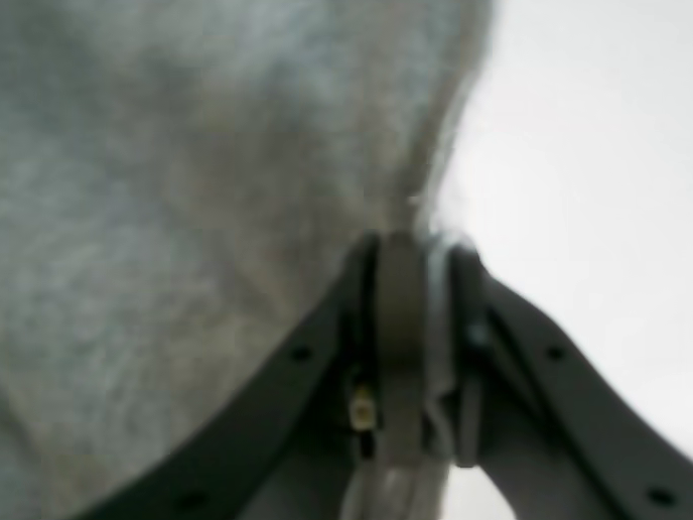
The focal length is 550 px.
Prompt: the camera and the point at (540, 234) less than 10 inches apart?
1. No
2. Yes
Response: 2.

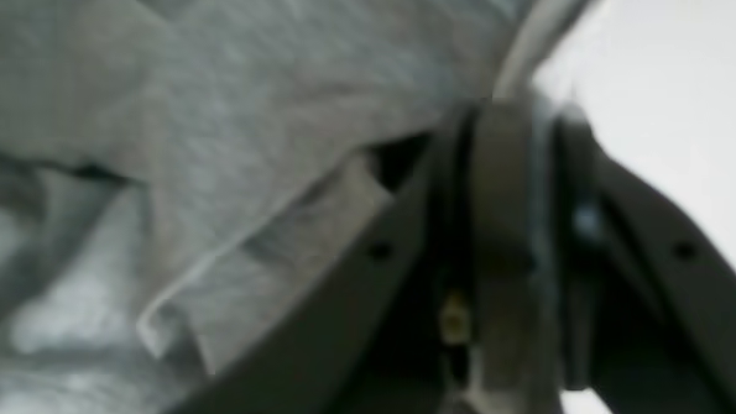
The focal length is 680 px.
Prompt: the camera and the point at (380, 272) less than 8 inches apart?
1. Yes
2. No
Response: 1.

